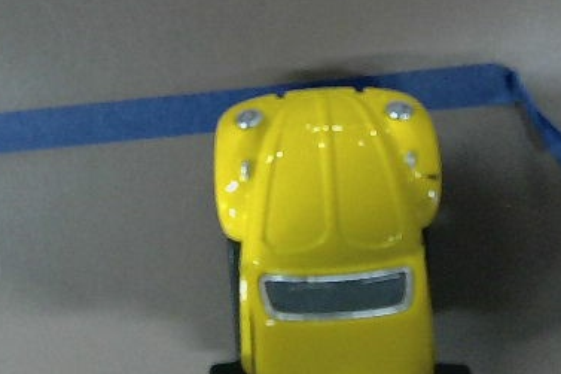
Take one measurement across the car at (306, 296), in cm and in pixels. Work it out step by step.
True size ~ 3.8 cm
Opposite edges: (235, 296), (429, 296)
Apparent size = 429 - 235 = 194 px
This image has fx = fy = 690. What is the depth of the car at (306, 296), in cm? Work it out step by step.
Distance from the camera = focal length * true size / apparent size = 690 * 3.8 / 194 = 13.5 cm
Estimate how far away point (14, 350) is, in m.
0.185
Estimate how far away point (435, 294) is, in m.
0.180
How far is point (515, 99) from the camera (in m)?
0.168
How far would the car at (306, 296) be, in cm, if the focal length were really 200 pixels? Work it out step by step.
Distance from the camera = focal length * true size / apparent size = 200 * 3.8 / 194 = 3.9 cm
